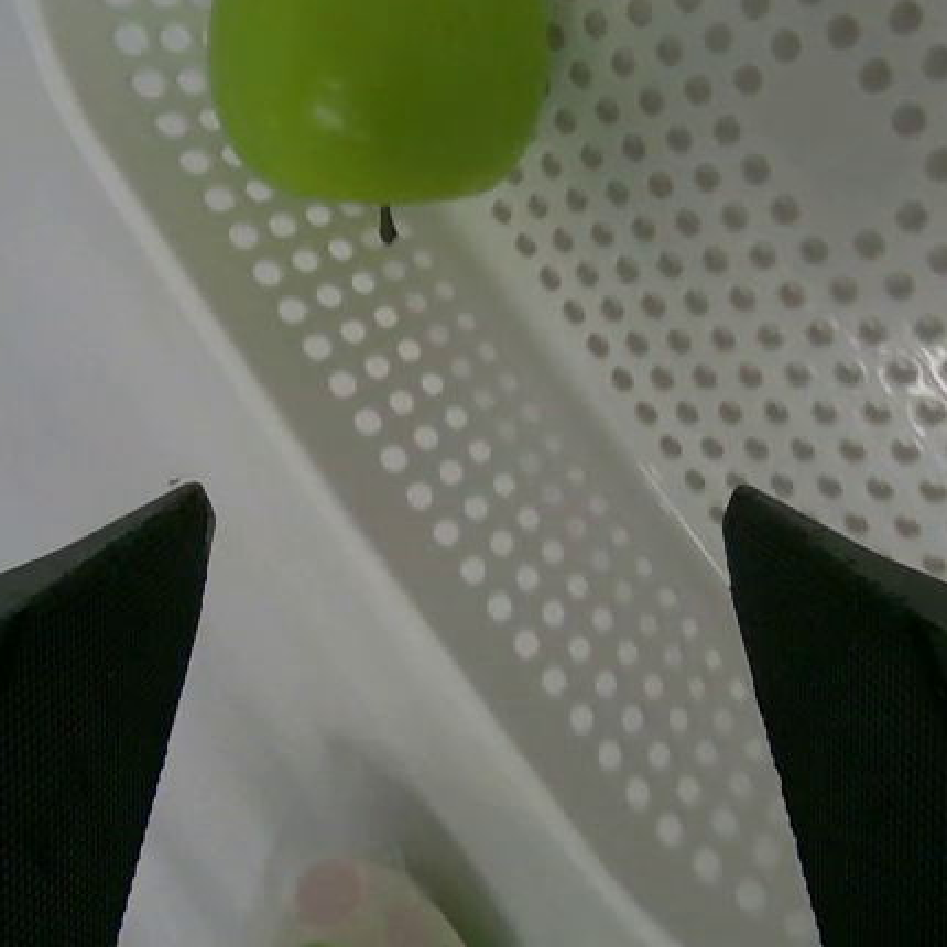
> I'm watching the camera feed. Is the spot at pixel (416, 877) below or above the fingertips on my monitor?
In the photo, the spot at pixel (416, 877) is below the fingertips.
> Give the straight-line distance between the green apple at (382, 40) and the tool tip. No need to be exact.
From the fingertips, the distance to the green apple at (382, 40) comes to 10 cm.
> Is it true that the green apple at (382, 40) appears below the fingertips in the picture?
No.
